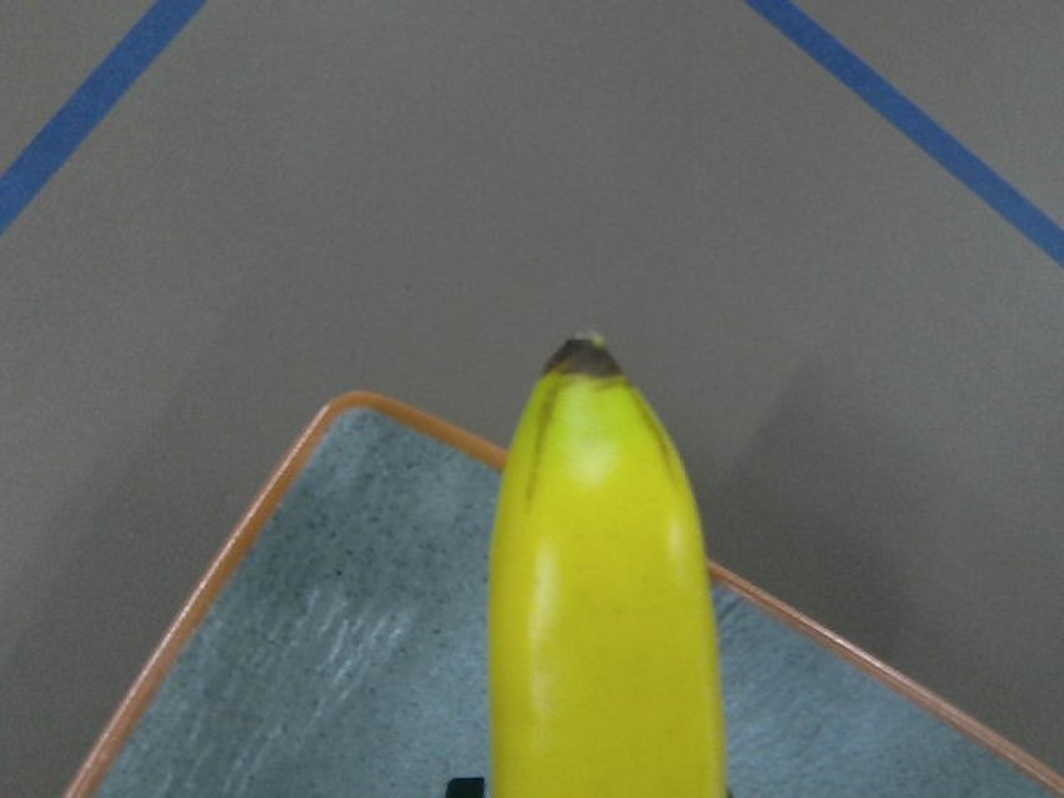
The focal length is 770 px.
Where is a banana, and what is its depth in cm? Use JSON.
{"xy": [604, 672], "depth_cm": 12.1}
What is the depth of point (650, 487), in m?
0.128
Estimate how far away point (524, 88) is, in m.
0.228
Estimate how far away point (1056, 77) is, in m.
0.250
